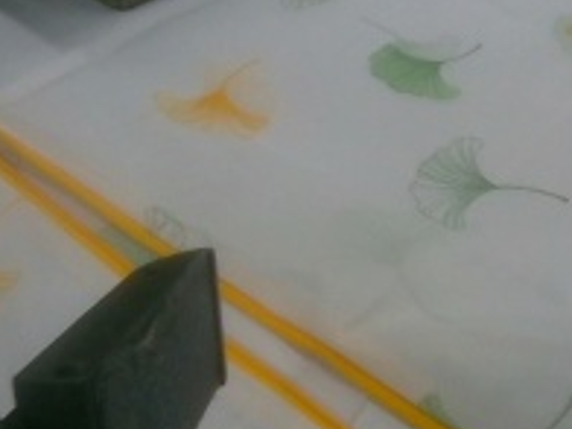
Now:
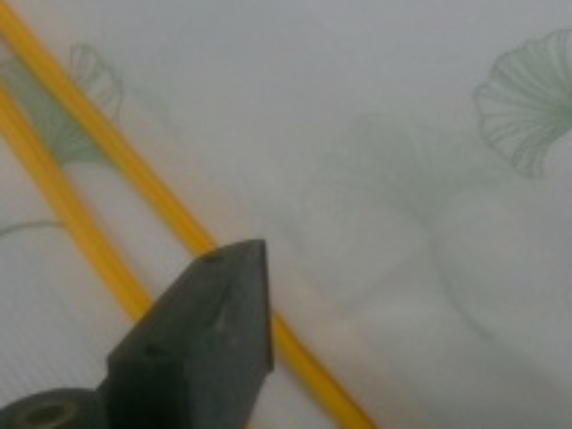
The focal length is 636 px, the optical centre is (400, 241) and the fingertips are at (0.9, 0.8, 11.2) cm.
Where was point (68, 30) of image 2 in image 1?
[140, 201]
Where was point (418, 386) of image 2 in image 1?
[412, 359]
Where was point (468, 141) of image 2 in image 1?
[411, 216]
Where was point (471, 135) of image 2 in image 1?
[412, 212]
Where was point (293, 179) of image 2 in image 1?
[304, 257]
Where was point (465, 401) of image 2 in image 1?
[443, 362]
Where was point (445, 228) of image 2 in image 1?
[408, 267]
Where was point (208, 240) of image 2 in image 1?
[258, 303]
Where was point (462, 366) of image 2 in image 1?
[437, 342]
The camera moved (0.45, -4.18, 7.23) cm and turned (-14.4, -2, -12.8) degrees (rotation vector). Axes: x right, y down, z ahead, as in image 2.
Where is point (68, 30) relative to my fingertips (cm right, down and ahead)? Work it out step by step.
Same point in image 1: (140, 201)
Lens distortion: small
Corrected for the turn = (140, 201) rotated by (14.4, 2, 12.8) degrees = (185, -21)
Disparity in x = 185 - 68 = 117 px
Pixels from centre = 185 - 400 = -215 px
Depth = (focal length * move right - pixels from centre * move ahead) / disparity = (636 * 0.45 - (-215) * 7.23) / 117 = (286.2 - (-1554.45)) / 117 = 1840.65 / 117 = 15.7 cm
Right of the camera = (x - centre x) * depth / focal length = (68 - 400) * 15.7 / 636 = -8.2 cm
Down from the camera = (y - centre y) * depth / focal length = (30 - 241) * 15.7 / 636 = -5.2 cm
From the fingertips = (right, down, depth) - fingertips = (-8.2, -5.2, 15.7) - (0.9, 0.8, 11.2) = (-9.1, -6.0, 4.5) cm
Would closing now pinch that exact spot? no
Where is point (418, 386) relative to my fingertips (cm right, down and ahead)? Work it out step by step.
Same point in image 1: (412, 359)
Lens distortion: small
Corrected for the turn = (412, 359) rotated by (14.4, 2, 12.8) degrees = (425, 201)
Disparity in y = 201 - 386 = -185 px
Pixels from centre = 201 - 241 = -40 px
Depth = (focal length * move down - pixels from centre * move ahead) / disparity = (636 * (-4.18) - (-40) * 7.23) / (-185) = (-2658.48 - (-289.2)) / (-185) = -2369.28 / (-185) = 12.8 cm
Right of the camera = (x - centre x) * depth / focal length = (418 - 400) * 12.8 / 636 = 0.4 cm
Down from the camera = (y - centre y) * depth / focal length = (386 - 241) * 12.8 / 636 = 2.9 cm
From the fingertips = (right, down, depth) - fingertips = (0.4, 2.9, 12.8) - (0.9, 0.8, 11.2) = (-0.5, 2.1, 1.6) cm
Would closing now pinch that exact spot? no
